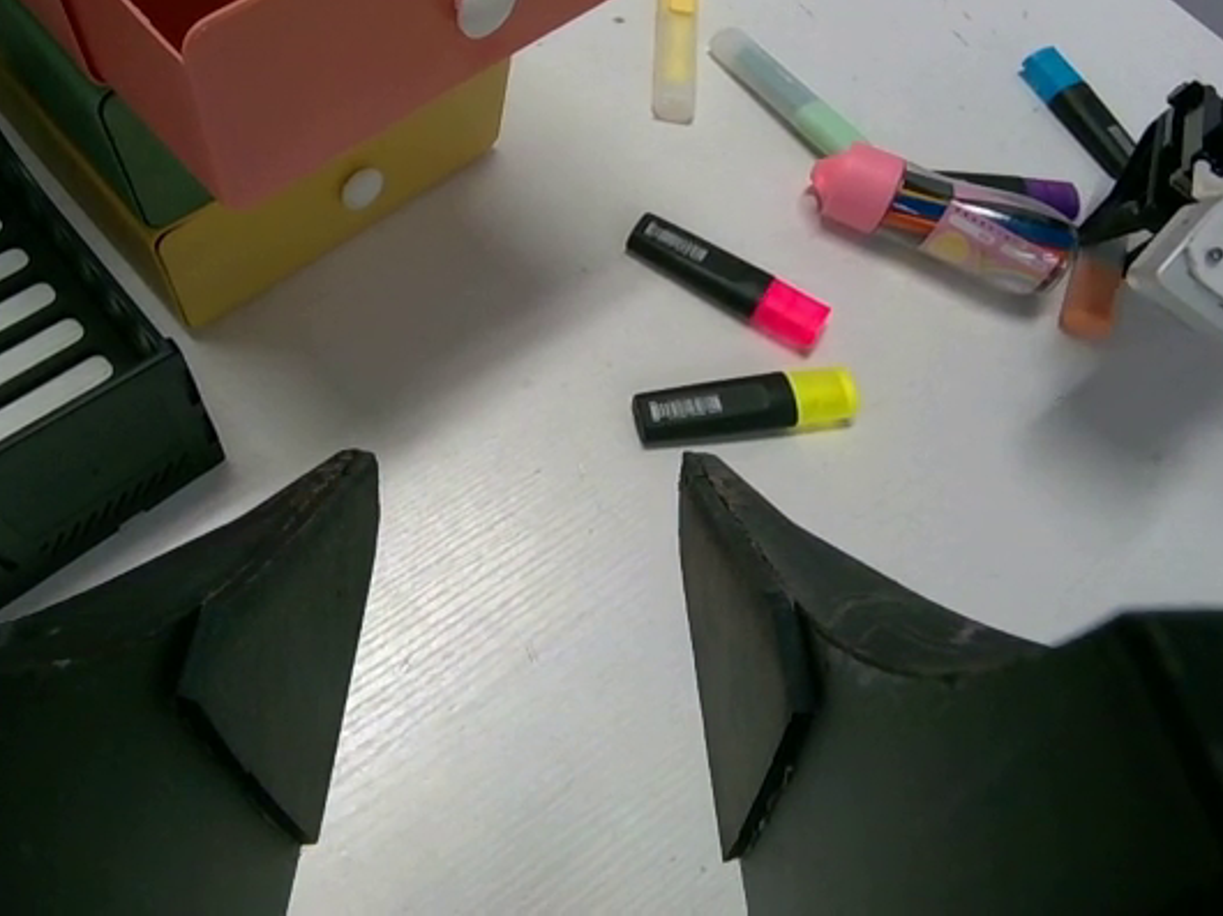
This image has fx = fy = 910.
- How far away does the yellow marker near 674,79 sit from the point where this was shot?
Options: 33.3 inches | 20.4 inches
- 20.4 inches
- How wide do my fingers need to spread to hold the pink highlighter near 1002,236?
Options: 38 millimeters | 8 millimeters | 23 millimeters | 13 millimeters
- 38 millimeters
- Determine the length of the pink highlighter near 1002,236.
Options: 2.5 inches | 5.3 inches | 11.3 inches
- 5.3 inches
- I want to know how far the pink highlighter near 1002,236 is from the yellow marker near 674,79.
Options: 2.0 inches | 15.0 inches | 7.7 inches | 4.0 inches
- 7.7 inches
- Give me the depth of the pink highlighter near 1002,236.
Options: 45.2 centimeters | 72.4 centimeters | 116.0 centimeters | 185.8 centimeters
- 45.2 centimeters
